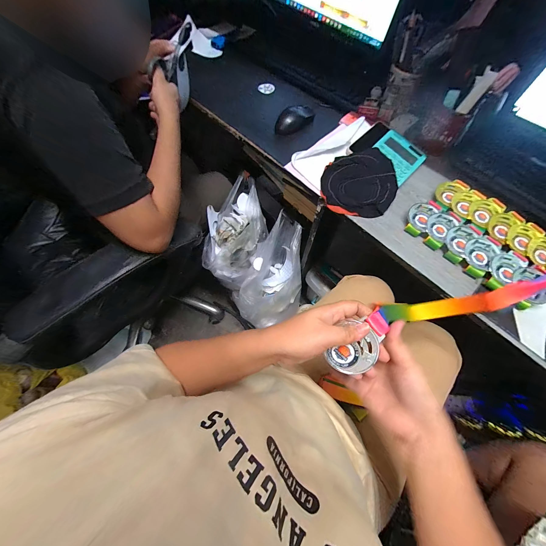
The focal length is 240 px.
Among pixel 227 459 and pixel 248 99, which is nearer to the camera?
pixel 227 459

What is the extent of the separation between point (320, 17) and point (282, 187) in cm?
45.8

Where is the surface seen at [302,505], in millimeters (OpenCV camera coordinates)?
(27, 216, 220)

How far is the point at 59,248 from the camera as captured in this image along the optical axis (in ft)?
2.639

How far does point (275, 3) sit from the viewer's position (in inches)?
26.93

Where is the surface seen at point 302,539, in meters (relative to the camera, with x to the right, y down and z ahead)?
(0.024, 0.221, 0.198)

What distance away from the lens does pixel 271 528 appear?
0.185 meters

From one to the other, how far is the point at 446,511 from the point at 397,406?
95 mm

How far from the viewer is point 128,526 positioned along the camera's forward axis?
0.475 feet

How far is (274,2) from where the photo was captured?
2.249 ft

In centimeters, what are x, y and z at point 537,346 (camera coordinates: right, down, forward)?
(42.2, 11.8, 38.1)

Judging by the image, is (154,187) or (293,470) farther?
(154,187)

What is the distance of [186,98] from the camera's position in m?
0.603

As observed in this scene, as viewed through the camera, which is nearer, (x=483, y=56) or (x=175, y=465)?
(x=175, y=465)

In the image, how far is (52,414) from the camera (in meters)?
0.175

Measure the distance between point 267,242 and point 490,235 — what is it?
0.503 metres

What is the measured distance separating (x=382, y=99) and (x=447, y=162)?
22.7cm

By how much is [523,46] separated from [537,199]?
285 mm

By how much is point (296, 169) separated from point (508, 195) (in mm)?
469

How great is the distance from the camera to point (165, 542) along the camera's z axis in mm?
148

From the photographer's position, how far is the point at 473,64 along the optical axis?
46.2 cm

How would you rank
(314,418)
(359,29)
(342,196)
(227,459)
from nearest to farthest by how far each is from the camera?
(227,459) < (314,418) < (342,196) < (359,29)

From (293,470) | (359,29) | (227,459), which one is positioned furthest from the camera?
(359,29)
